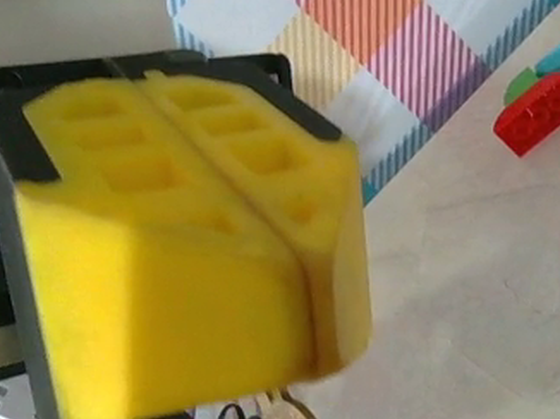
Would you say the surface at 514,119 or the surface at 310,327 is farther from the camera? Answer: The surface at 514,119.
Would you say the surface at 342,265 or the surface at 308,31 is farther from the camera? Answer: The surface at 308,31.
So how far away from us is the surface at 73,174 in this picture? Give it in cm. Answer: 8.6 cm.
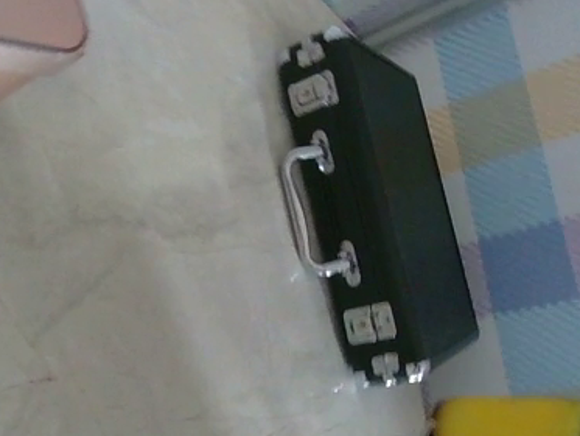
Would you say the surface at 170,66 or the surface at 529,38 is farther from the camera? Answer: The surface at 529,38.
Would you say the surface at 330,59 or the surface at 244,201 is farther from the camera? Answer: The surface at 330,59.
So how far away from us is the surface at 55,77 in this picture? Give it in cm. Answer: 31.2 cm.
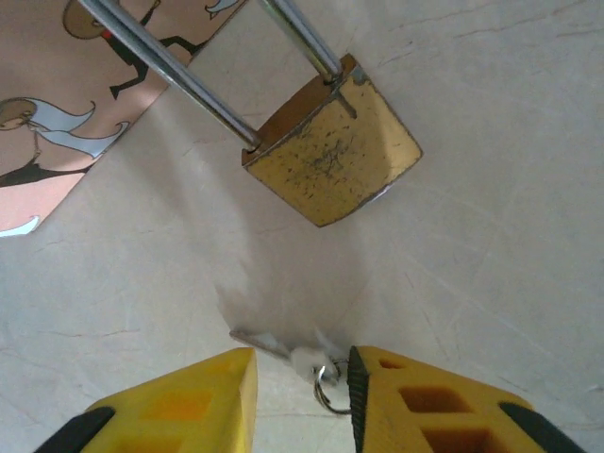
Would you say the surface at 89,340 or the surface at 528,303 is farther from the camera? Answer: The surface at 89,340.
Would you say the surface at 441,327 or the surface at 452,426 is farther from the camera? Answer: The surface at 441,327.
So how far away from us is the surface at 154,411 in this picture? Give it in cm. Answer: 6.7 cm.
